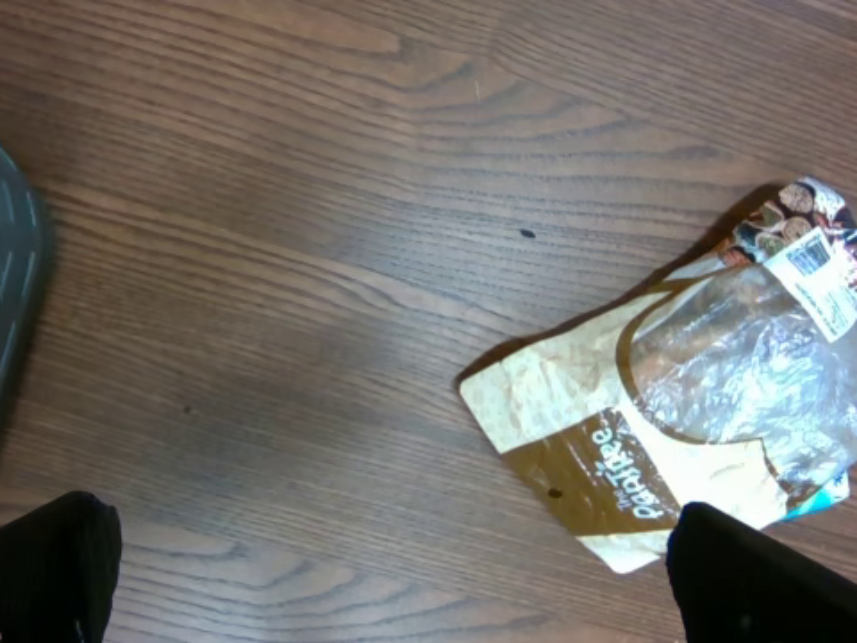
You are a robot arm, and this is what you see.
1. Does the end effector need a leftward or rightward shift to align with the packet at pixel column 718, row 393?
Right, no doubt.
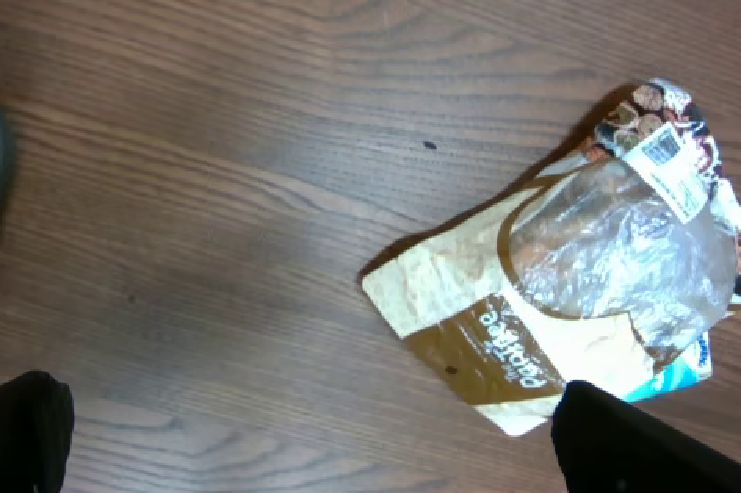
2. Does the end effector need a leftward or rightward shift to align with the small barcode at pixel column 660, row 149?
Right, no doubt.
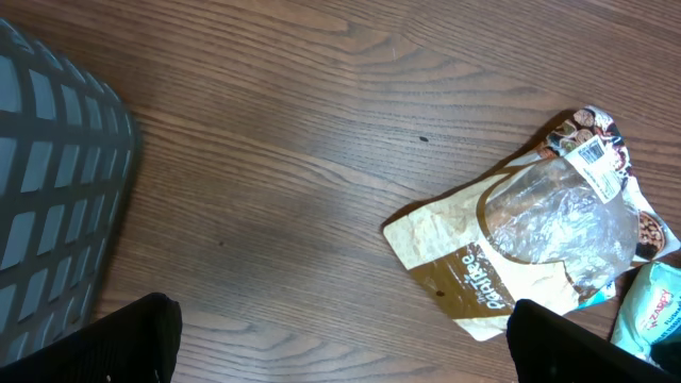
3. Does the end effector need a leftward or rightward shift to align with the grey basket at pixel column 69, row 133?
Left, no doubt.
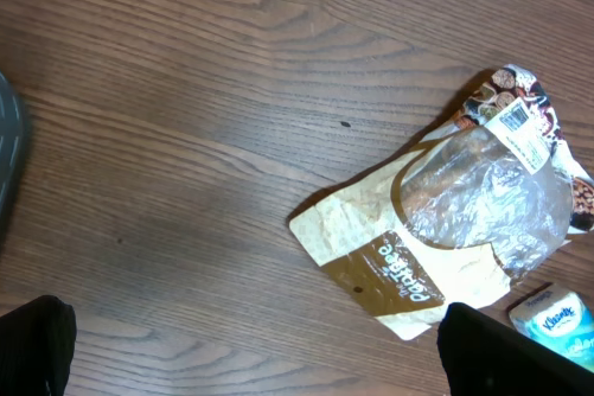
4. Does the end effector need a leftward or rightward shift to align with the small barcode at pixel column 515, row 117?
Right, no doubt.
